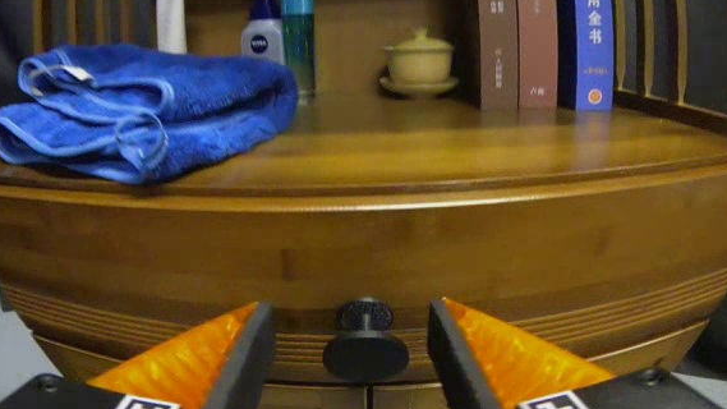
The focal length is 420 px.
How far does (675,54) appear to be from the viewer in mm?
249

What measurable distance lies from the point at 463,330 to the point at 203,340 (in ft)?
0.27

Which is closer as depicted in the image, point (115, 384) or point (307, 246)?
point (115, 384)

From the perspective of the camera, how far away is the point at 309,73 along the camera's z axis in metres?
0.42

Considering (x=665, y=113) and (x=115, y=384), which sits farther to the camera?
(x=665, y=113)

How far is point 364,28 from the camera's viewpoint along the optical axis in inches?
18.26

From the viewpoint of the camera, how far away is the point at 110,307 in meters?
0.20

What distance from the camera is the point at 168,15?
38.5 cm

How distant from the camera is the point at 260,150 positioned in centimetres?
25.3

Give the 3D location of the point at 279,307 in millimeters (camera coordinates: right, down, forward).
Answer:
(-40, 58, 194)

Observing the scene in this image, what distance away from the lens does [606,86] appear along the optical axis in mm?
319

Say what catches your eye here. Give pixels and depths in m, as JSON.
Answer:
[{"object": "small lidded pot", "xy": [419, 63], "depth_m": 0.395}, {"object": "folded blue towel", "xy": [139, 110], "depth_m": 0.203}, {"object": "closed drawer", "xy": [369, 270], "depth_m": 0.185}]

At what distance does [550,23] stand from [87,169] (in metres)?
0.38

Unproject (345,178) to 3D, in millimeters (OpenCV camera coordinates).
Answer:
(-8, -14, 197)

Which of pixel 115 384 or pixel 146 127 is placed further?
pixel 146 127

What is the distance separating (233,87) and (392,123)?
0.412 ft

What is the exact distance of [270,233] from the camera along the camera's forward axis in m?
0.18

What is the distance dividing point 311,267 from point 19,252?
18.3 centimetres
